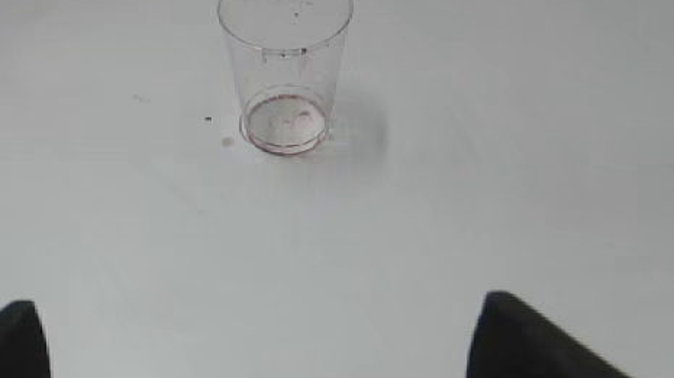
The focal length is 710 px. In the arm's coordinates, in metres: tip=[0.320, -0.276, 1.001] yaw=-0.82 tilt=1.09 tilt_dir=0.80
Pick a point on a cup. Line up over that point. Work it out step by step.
Cup: at (284, 16)
Where the gripper would land: below the image
Error right in the image ≈ 0.005 m
Error up in the image ≈ 0.292 m
Image right, in the arm's axes = (cos(yaw), sin(yaw)) = (cos(-0.82), sin(-0.82)) = (0.682, -0.731)
Image up, in the arm's axes = (-sin(yaw), cos(yaw)) = (0.731, 0.682)
Move = error right × image right + error up × image up = 0.005 × (0.682, -0.731) + 0.292 × (0.731, 0.682) = (0.217, 0.195) m
Goal = tip + move = (0.320, -0.276) + (0.217, 0.195) = (0.537, -0.081) m
Distance to move = √(0.217² + 0.195²) = 0.292 m
Lined up already (within 0.02 m)? 0.292 ≥ 0.02, so no
